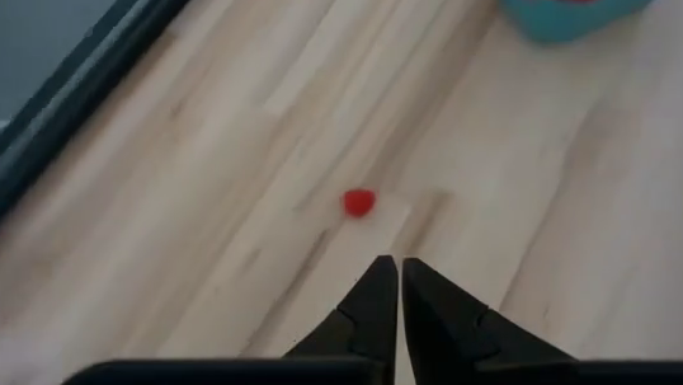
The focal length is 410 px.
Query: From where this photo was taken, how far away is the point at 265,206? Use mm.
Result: 342 millimeters.
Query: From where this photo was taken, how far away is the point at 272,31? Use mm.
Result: 404 millimeters.
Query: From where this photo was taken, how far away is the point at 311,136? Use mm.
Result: 361 millimeters.
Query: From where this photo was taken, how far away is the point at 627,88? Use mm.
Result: 352 millimeters.
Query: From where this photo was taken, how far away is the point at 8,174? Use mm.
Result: 353 millimeters.
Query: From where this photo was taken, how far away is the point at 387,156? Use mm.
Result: 349 millimeters.
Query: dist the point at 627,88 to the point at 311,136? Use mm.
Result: 282 millimeters.
